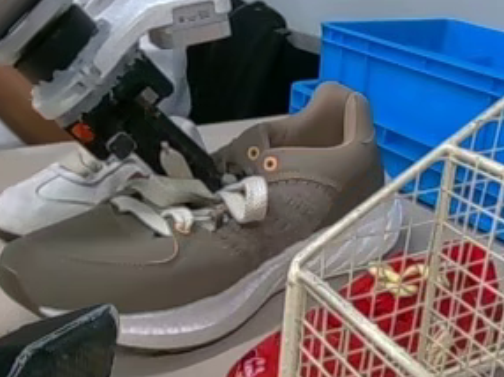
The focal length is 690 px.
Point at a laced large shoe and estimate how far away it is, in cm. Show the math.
Location: (191, 259)
Opposite edges: (175, 178), (247, 318)
Apparent size = √((247 - 175)² + (318 - 178)²) = 157 px
True size ≈ 8.8 cm
Distance from the camera = focal length × true size / apparent size = 690 × 8.8 / 157 = 38.7 cm
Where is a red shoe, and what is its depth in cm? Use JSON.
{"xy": [390, 291], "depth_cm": 30.8}
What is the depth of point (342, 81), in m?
0.691
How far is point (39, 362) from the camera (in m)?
0.076
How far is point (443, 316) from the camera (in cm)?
30.0
